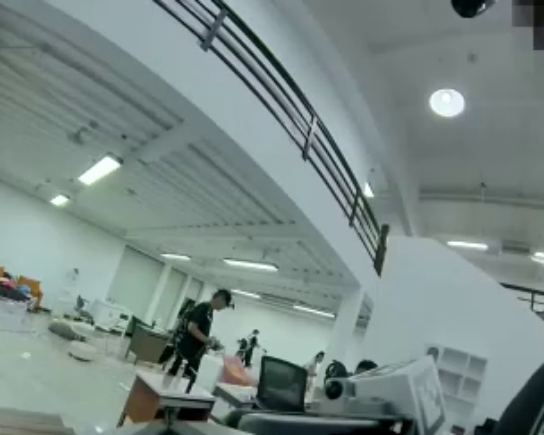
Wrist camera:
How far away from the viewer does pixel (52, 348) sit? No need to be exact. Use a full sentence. The depth of pixel (52, 348) is 2.8 metres.
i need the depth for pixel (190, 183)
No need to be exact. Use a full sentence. Pixel (190, 183) lies at roughly 3.3 metres from the camera.
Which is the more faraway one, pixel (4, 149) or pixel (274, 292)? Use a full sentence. For pixel (4, 149) versus pixel (274, 292), the deeper object is pixel (274, 292).
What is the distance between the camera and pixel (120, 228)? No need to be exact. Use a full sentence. From the lens, pixel (120, 228) is about 5.0 metres away.
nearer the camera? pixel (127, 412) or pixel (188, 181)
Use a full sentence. Of pixel (188, 181) and pixel (127, 412), the one nearer the lens is pixel (127, 412).
